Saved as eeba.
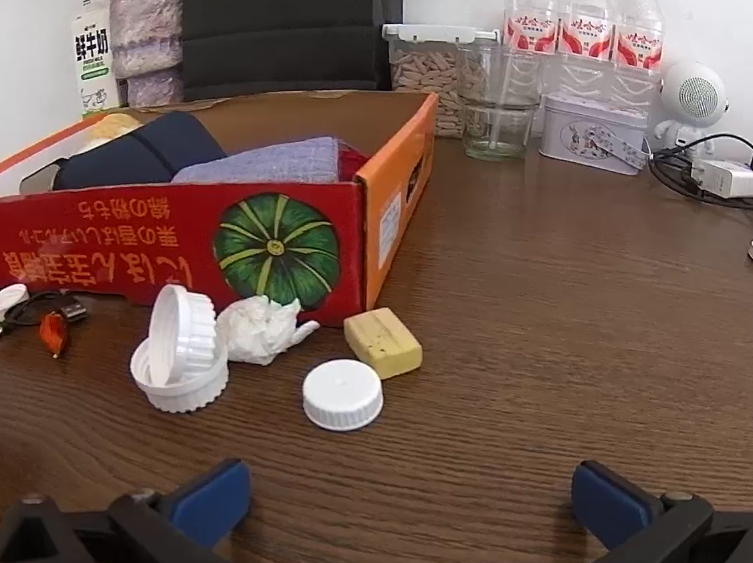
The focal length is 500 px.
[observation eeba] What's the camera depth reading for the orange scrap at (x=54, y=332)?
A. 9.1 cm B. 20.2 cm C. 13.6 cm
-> B. 20.2 cm
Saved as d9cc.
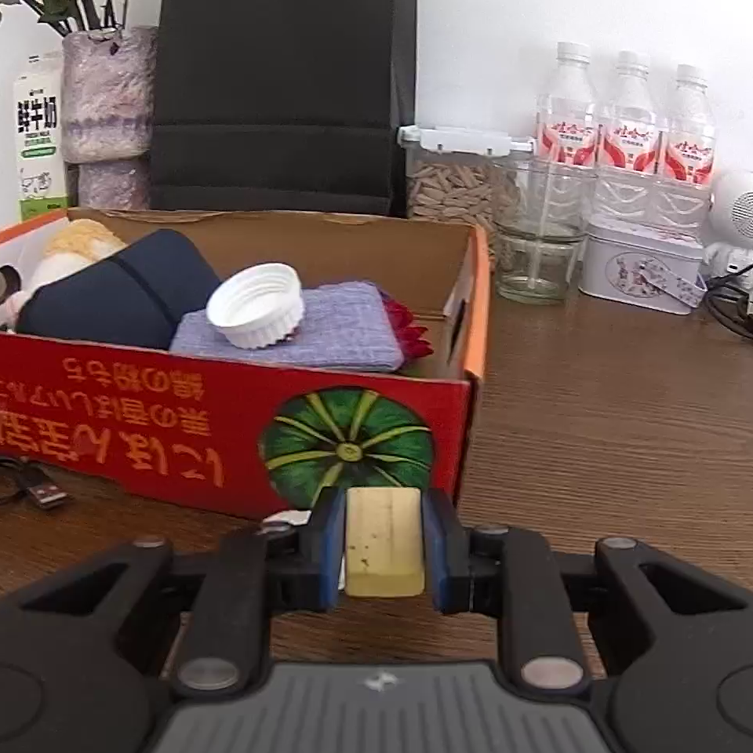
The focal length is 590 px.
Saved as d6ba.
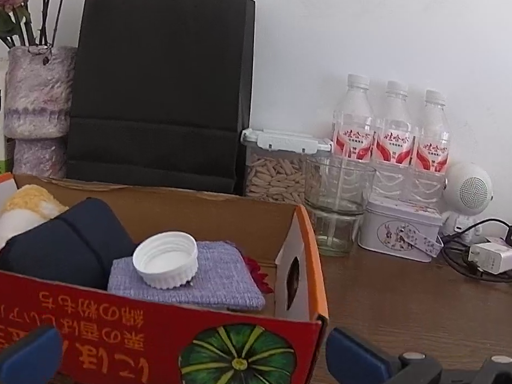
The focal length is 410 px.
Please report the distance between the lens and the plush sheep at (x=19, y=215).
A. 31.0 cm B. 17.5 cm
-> A. 31.0 cm
